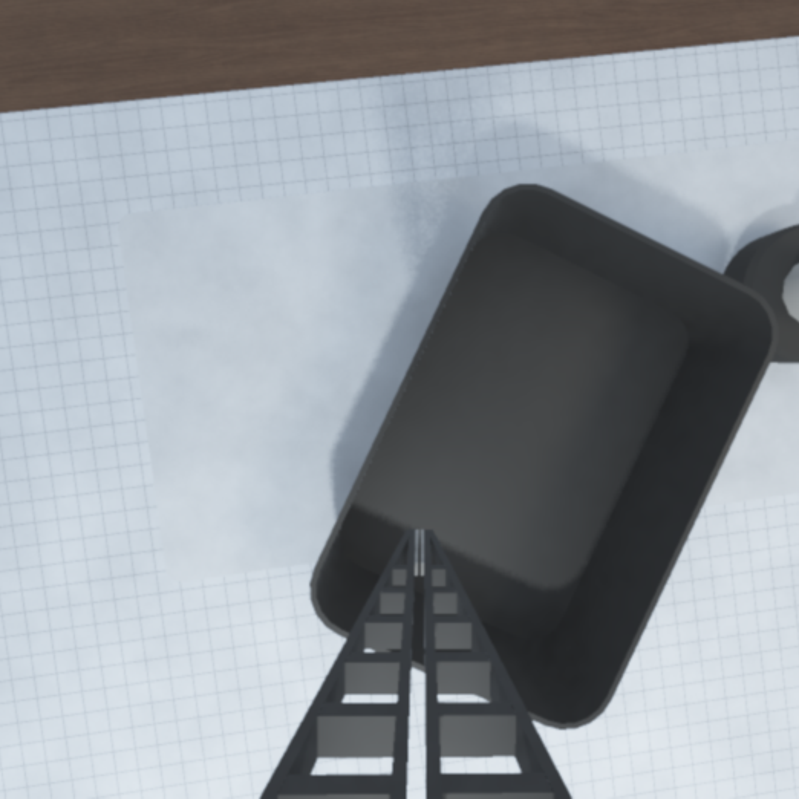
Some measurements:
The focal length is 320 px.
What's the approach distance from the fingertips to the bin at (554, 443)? 9.6 centimetres
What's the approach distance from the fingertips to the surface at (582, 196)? 10.3 centimetres
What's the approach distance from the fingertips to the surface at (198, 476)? 9.5 centimetres
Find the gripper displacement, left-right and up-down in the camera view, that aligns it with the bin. right 9.0 centimetres, up 0.9 centimetres
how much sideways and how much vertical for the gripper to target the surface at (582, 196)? right 11.0 centimetres, up 17.6 centimetres
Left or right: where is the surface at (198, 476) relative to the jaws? left
